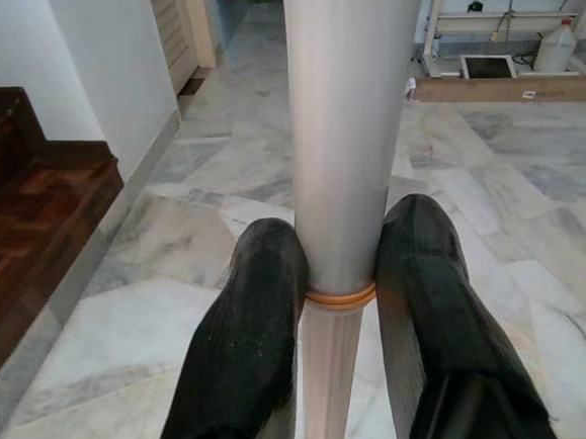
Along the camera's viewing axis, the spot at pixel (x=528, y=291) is 1052 mm out.
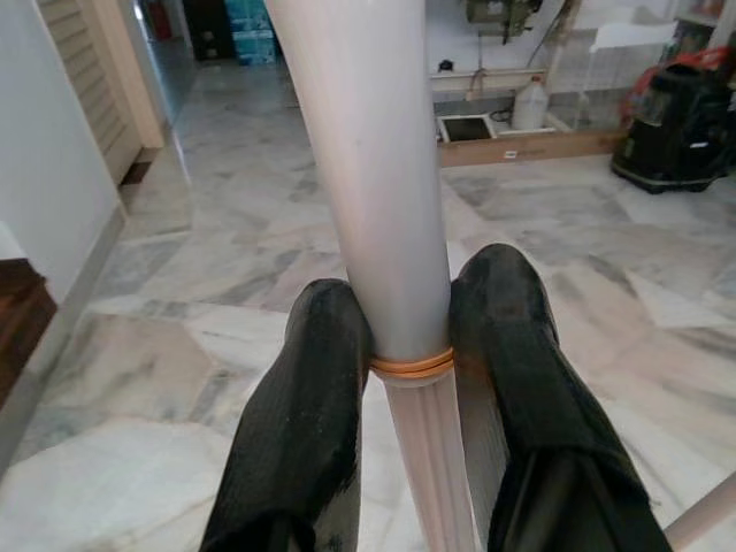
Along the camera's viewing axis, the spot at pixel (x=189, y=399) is 1088 mm out.
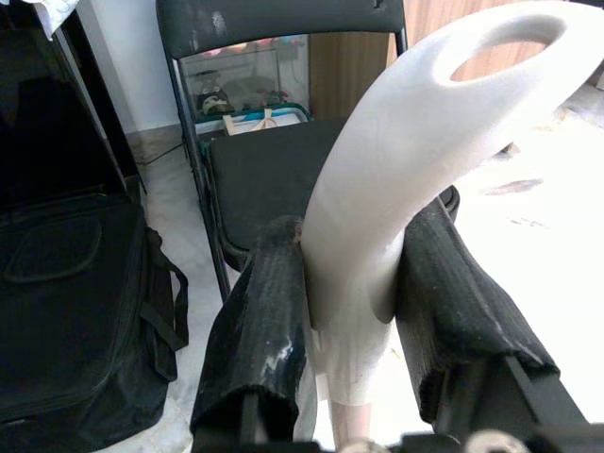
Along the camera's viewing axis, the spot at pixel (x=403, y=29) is 733 mm out.
